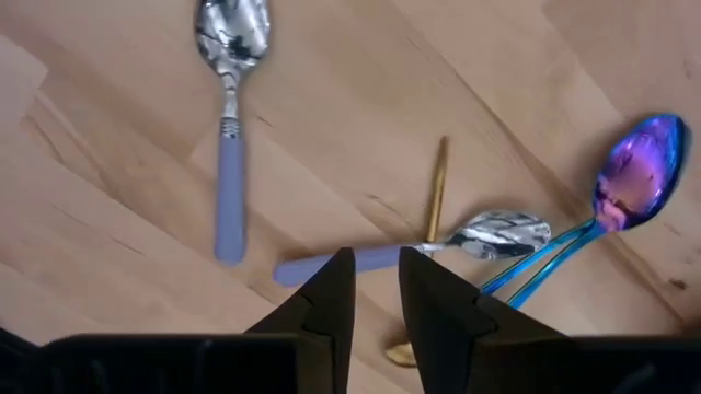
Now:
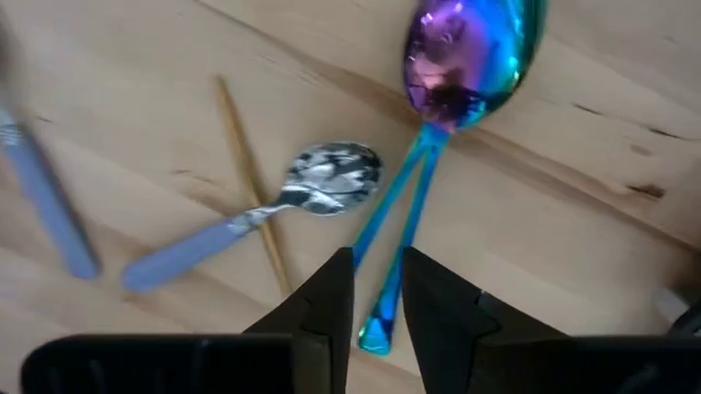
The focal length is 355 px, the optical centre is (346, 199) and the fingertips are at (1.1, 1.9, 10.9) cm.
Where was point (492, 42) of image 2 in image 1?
[649, 174]
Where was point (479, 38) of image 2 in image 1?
[641, 170]
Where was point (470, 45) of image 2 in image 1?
[633, 173]
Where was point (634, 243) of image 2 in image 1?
[658, 312]
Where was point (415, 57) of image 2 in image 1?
[601, 171]
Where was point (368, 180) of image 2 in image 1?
[525, 242]
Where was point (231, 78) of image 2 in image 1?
[454, 142]
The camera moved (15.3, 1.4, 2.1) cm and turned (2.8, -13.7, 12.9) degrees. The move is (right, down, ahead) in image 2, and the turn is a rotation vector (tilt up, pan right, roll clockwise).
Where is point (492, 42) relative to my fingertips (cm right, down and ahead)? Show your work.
In image 1: (649, 174)
Lens distortion: small
Without the rotation = (649, 174) rotated by (-2.8, 13.7, -12.9) degrees = (816, 89)
Shift in x = 816 − 492 = 324 px
Pixels from centre = 816 − 346 = 470 px
Depth = (focal length × move right − pixels from centre × move ahead) / shift = (355 × 15.3 − 470 × 2.1) / 324 = (5431.5 − 987) / 324 = 4444.5 / 324 = 13.7 cm
Right of the camera = (x − centre x) × depth / focal length = (492 − 346) × 13.7 / 355 = 5.6 cm
Down from the camera = (y − centre y) × depth / focal length = (42 − 199) × 13.7 / 355 = -6.1 cm
Offset = (right, down, depth) − fingertips = (5.6, -6.1, 13.7) − (1.1, 1.9, 10.9) = (4.5, -8.0, 2.8) cm
Would the fingertips close on that exact spot? no
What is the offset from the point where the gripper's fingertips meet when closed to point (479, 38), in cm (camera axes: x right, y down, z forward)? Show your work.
In image 1: (641, 170)
Lens distortion: small
Without the rotation = (641, 170) rotated by (-2.8, 13.7, -12.9) degrees = (802, 88)
Shift in x = 802 − 479 = 323 px
Pixels from centre = 802 − 346 = 456 px
Depth = (focal length × move right − pixels from centre × move ahead) / shift = (355 × 15.3 − 456 × 2.1) / 323 = (5431.5 − 957.6) / 323 = 4473.9 / 323 = 13.9 cm
Right of the camera = (x − centre x) × depth / focal length = (479 − 346) × 13.9 / 355 = 5.2 cm
Down from the camera = (y − centre y) × depth / focal length = (38 − 199) × 13.9 / 355 = -6.3 cm
Offset = (right, down, depth) − fingertips = (5.2, -6.3, 13.9) − (1.1, 1.9, 10.9) = (4.1, -8.2, 3.0) cm
Would the fingertips close on that exact spot? no
